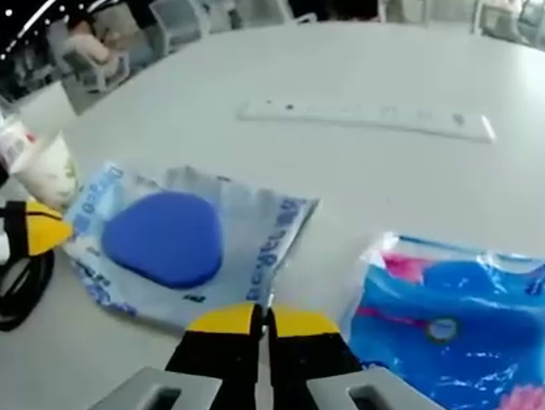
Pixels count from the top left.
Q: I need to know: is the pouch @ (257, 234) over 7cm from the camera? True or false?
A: true
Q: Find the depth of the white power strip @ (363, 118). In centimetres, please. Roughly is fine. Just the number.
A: 27
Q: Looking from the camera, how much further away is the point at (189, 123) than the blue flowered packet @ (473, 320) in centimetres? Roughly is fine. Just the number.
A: 24
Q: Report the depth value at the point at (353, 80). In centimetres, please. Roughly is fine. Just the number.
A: 34
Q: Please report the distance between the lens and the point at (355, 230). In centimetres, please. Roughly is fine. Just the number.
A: 18
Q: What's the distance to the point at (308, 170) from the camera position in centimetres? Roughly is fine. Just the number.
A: 23
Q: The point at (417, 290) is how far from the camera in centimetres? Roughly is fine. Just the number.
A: 10
